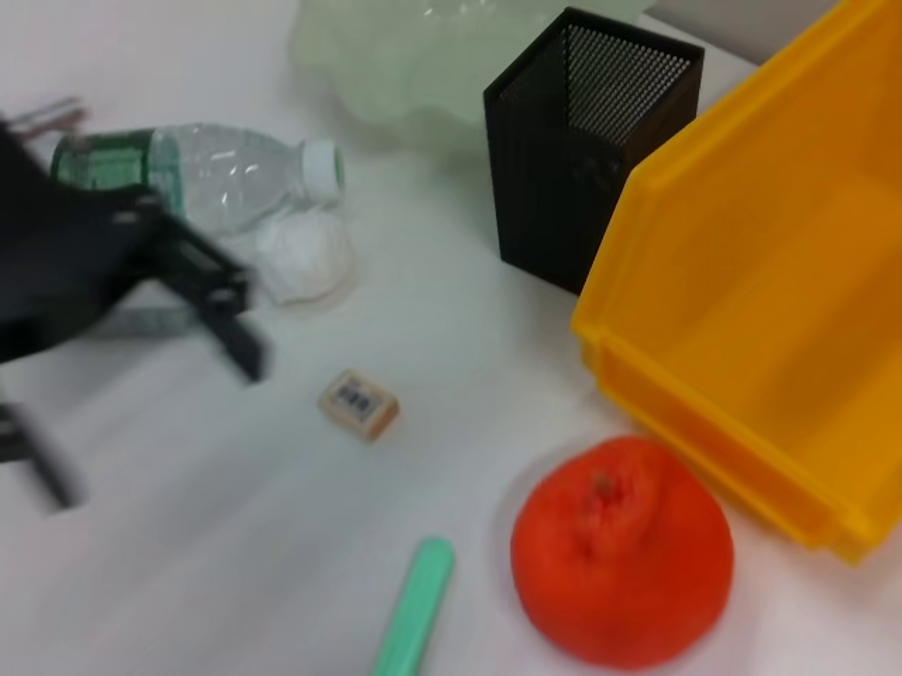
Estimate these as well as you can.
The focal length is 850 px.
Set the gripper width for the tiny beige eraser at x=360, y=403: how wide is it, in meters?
About 0.04 m.
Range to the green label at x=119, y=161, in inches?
About 18 in.
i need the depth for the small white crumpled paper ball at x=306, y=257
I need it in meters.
About 0.43 m.
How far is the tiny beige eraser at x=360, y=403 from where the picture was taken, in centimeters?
About 40 cm.
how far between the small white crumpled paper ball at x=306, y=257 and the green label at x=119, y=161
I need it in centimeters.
About 12 cm.
